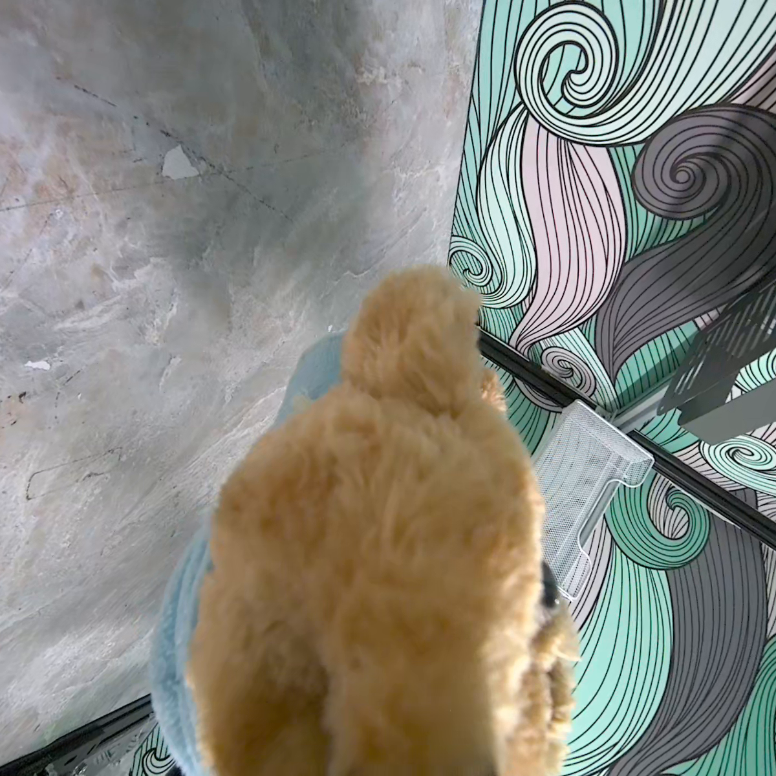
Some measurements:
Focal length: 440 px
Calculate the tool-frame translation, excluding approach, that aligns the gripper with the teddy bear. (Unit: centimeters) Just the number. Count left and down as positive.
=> 0.3, -2.9
